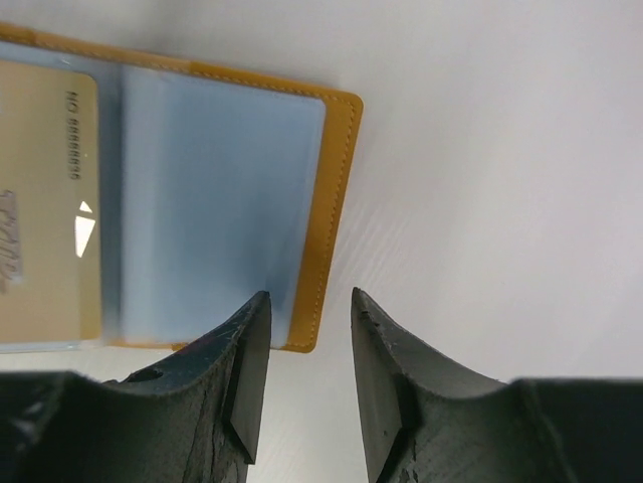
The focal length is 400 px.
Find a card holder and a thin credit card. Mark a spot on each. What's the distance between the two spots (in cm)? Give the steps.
Card holder: at (226, 161), depth ~ 13.4 cm
Thin credit card: at (50, 240), depth ~ 12.2 cm
Difference in the image plane ~ 5.9 cm
Depth difference = 13.4 - 12.2 = 1.2 cm
Straight-line distance = sqrt(difference in the image plane**2 + depth difference**2) = sqrt(5.9**2 + 1.2**2) = 6.0 cm
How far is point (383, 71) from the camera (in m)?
0.15
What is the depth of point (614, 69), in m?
0.19
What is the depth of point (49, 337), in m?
0.13
